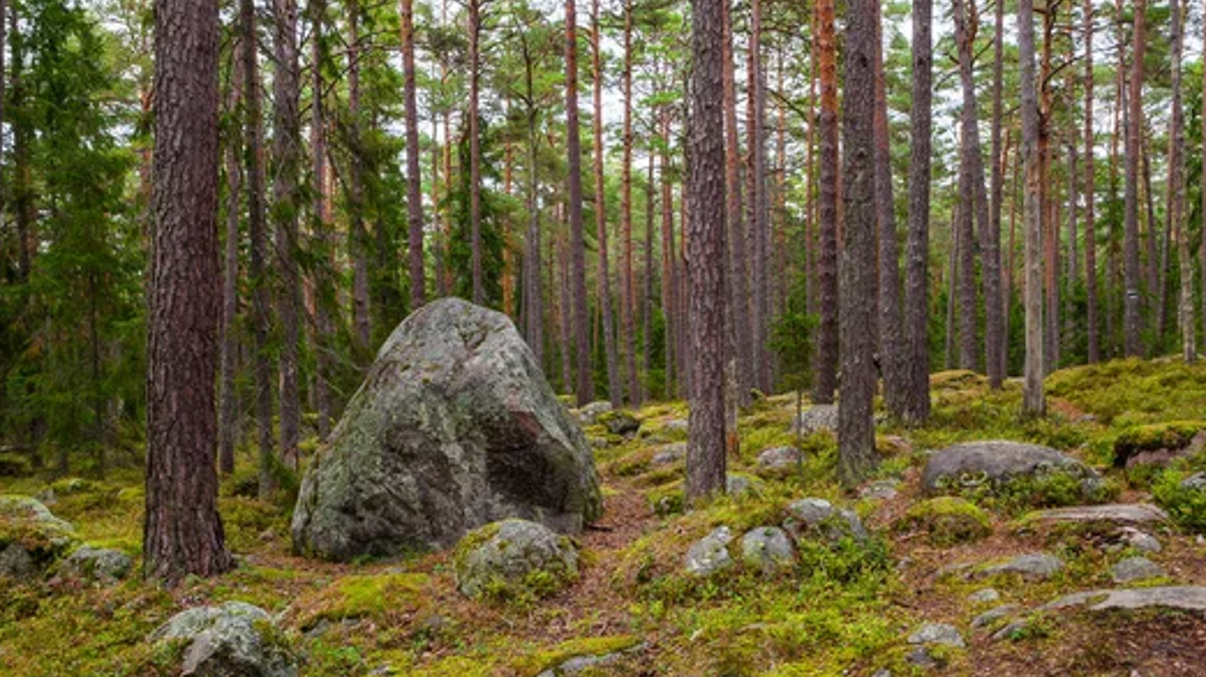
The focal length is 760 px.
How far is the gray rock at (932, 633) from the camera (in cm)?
419.1
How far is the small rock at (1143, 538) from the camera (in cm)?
517.0
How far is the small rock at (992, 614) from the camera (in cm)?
431.6
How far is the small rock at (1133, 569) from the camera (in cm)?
469.9
